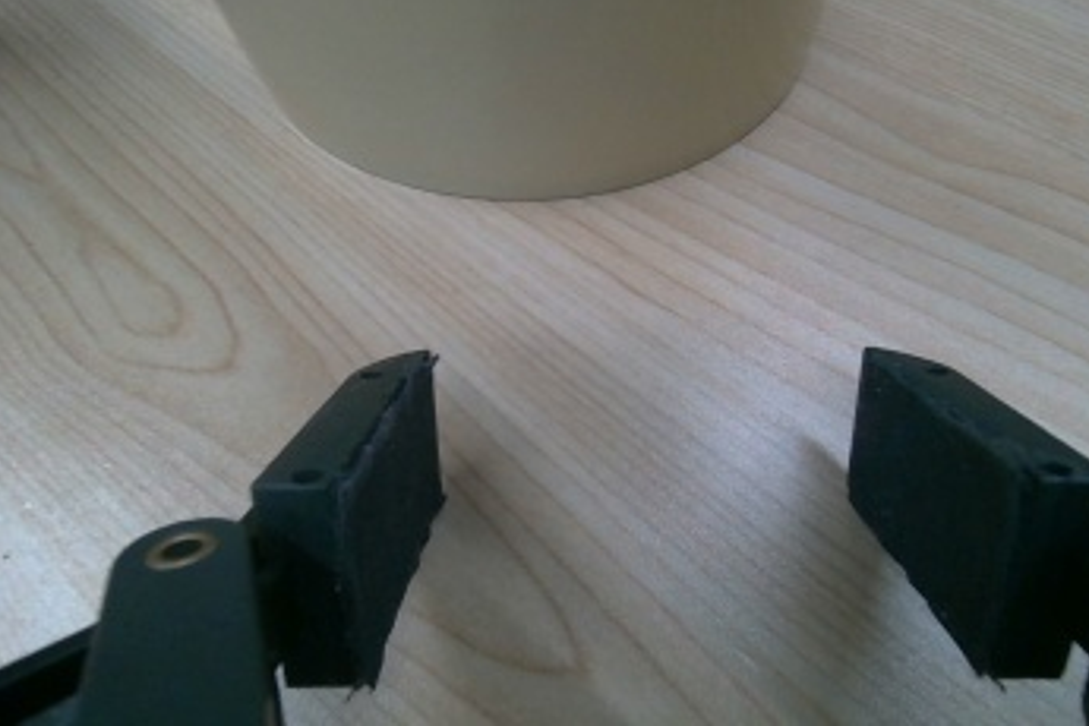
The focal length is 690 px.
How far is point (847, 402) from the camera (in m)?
0.113
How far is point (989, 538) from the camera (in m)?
0.067
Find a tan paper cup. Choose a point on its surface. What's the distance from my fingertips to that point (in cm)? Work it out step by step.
Where the fingertips would meet: pixel (643, 386), depth: about 11.2 cm
Tan paper cup: pixel (490, 83), depth: about 11.2 cm
Forward = object depth - fingertip depth = 11.2 - 11.2 = 0.0 cm
Right of the fingertips: about -2.5 cm
Down from the fingertips: about -4.9 cm
Total distance = sqrt(forward^2 + right^2 + down^2) = sqrt(0.0^2 + (-2.5)^2 + (-4.9)^2) = 5.5 cm
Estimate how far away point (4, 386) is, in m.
0.115
